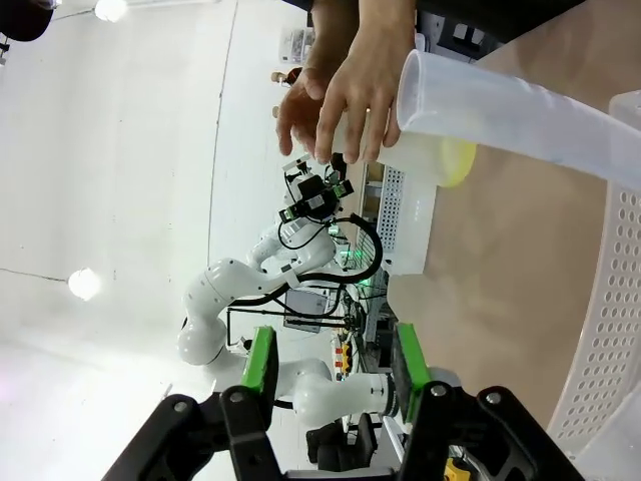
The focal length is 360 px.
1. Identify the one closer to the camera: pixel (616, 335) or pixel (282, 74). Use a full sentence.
Between pixel (616, 335) and pixel (282, 74), the one that comes first in depth is pixel (616, 335).
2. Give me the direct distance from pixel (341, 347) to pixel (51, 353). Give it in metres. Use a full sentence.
The real-world distance between pixel (341, 347) and pixel (51, 353) is approximately 3.7 metres.
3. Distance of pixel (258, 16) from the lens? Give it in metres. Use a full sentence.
Pixel (258, 16) is at a depth of 3.8 metres.
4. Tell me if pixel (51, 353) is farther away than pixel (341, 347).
yes
